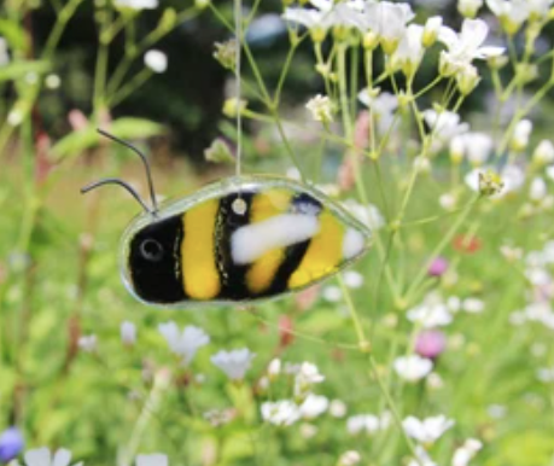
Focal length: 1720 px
Q: Let me know the depth of the glass bee ornament at (233,240). [centimetres]
A: 45.6 cm
Q: Range to the black antenna at (124,184), in centimetres?
A: 44.7 cm
Q: From the camera's point of view, how much farther is point (534,1) than the curved wire antenna at (146,168), in centimetres?
A: 18.7 cm
